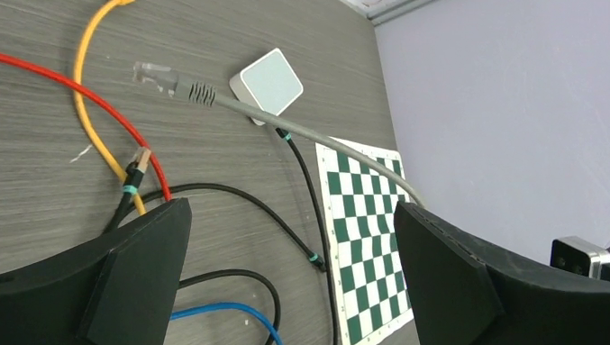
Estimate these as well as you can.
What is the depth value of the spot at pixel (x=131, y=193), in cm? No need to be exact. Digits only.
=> 32
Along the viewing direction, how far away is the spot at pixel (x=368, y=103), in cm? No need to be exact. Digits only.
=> 80
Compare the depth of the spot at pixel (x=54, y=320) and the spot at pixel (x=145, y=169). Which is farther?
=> spot at pixel (x=145, y=169)
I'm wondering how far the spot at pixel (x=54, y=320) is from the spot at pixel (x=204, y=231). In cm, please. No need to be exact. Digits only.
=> 34
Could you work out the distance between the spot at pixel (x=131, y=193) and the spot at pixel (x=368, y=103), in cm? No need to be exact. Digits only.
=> 57
